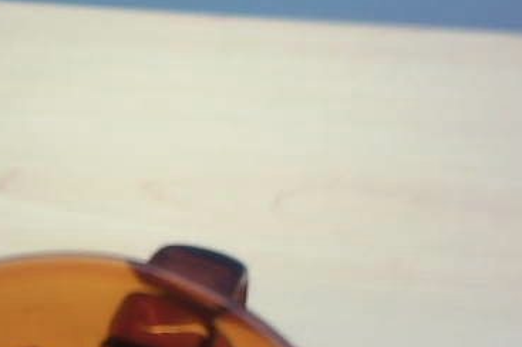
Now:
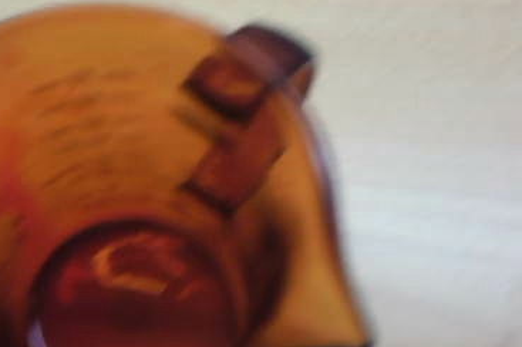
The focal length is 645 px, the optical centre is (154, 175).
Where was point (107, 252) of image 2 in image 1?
out of view
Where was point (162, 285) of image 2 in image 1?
out of view
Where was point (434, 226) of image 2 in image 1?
out of view
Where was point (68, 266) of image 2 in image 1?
out of view
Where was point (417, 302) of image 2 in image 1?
out of view
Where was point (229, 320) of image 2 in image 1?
out of view
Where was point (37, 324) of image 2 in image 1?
out of view
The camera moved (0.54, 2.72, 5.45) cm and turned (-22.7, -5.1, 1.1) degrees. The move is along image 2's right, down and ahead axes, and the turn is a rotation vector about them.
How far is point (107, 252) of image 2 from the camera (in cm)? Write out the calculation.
In image 1: out of view, so can't triangulate
Depth by eye ≈ 14.0 cm
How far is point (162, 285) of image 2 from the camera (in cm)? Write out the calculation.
In image 1: out of view, so can't triangulate
Depth by eye ≈ 13.6 cm
